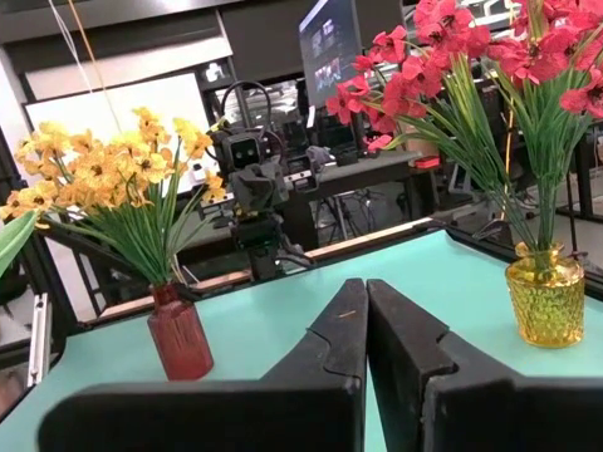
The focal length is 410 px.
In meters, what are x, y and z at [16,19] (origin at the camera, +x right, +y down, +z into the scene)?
(-2.295, -1.672, 3.461)

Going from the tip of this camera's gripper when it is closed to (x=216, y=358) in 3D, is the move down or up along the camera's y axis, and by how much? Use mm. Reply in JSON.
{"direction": "down", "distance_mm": 158}

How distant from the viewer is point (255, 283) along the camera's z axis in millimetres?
791

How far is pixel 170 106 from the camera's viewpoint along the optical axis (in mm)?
3336

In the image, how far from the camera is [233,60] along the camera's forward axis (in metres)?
3.637

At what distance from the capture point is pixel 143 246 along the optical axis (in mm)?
490

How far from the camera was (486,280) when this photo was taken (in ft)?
1.855

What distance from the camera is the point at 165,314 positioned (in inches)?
20.10

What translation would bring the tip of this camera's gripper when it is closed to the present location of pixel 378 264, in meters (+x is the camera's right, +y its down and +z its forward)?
(0.121, 0.051, 0.621)

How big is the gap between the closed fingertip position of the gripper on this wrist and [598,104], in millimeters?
279

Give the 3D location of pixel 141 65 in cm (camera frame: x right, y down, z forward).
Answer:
(-135.6, -136.4, 356.8)

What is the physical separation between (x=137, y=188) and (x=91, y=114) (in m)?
3.275

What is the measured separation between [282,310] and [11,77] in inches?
147.09

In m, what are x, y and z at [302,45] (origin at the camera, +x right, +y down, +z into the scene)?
(0.005, -0.687, 1.555)

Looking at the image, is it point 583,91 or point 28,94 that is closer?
point 583,91

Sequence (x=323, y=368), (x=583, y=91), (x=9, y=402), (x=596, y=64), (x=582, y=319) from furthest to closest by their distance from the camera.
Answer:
(x=9, y=402) > (x=582, y=319) > (x=583, y=91) > (x=596, y=64) > (x=323, y=368)

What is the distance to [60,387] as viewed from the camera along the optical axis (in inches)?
23.17

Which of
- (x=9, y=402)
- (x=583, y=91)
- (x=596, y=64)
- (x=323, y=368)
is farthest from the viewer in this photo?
(x=9, y=402)

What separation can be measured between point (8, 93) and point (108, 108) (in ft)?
2.432

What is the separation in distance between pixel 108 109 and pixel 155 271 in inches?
126.91

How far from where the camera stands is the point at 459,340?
6.9 centimetres

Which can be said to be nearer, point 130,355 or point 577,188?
point 130,355

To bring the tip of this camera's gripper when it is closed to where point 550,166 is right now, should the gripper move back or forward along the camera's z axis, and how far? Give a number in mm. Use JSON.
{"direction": "forward", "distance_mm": 221}

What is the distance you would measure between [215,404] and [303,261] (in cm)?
75.5

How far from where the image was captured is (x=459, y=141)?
392 millimetres

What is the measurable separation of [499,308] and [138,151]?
452 millimetres

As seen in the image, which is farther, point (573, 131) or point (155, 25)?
point (155, 25)
